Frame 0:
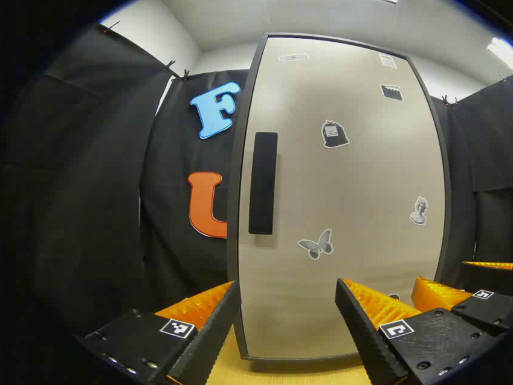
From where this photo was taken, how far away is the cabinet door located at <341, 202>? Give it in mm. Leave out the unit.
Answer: 244
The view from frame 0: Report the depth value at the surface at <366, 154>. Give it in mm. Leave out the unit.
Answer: 244
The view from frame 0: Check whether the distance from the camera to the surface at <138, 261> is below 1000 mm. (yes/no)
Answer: yes
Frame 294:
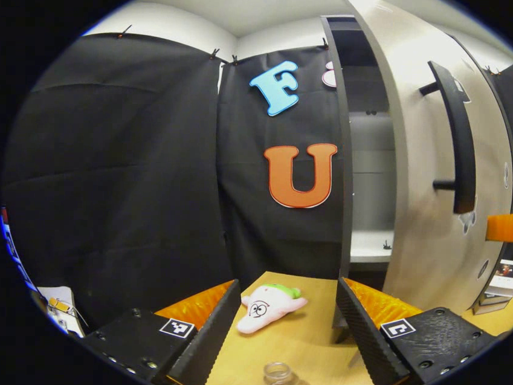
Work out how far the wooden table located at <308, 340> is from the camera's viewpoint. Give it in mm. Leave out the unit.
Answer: 362
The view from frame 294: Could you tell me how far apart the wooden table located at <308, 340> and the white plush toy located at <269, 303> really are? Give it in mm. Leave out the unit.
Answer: 165
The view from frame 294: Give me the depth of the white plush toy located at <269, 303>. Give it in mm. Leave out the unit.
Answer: 448
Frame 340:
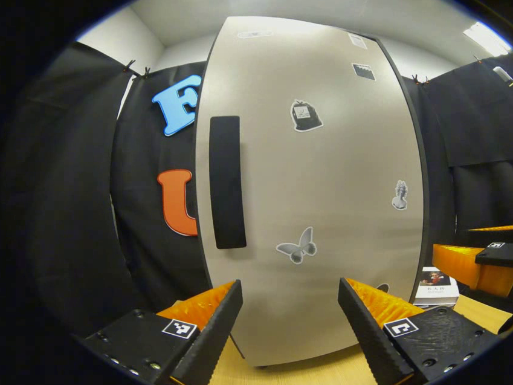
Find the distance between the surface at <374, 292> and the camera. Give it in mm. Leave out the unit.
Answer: 100
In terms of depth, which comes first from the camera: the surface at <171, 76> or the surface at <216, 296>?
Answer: surface at <216, 296>
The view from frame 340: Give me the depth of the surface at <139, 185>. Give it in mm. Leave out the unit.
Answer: 713
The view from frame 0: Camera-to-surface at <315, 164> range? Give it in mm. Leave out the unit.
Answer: 254
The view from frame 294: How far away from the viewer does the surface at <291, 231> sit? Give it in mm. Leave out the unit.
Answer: 771
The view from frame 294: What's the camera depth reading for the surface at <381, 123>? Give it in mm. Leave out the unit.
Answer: 442
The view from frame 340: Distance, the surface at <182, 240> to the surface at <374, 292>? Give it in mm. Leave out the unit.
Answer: 706
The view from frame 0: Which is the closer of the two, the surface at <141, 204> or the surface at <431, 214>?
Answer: surface at <431, 214>
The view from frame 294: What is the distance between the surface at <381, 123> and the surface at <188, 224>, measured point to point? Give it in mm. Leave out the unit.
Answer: 841
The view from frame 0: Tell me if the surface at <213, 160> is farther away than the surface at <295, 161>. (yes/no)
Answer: yes
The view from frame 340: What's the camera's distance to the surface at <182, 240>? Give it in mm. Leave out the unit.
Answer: 689
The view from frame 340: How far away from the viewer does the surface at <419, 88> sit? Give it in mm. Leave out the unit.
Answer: 596
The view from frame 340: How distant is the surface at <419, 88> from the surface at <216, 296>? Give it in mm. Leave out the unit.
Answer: 1211
